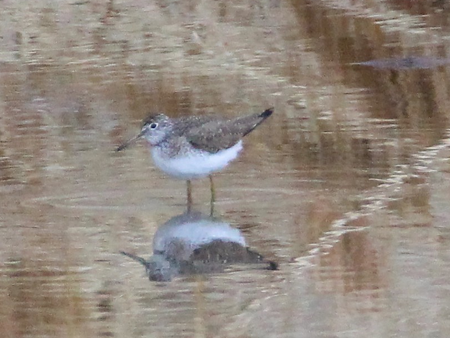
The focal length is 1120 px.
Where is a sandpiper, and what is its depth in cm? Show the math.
Location: (195, 144)
Edges: (116, 150), (273, 110)
Size in the image = √((273 - 116)² + (150 - 110)²) = 162 px
Real size ≈ 19.5 cm
Depth = focal length · real size / size in the image = 1120 · 19.5 / 162 = 134.8 cm
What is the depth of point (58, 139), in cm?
137.7
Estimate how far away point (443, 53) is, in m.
1.410
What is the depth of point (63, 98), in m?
1.416
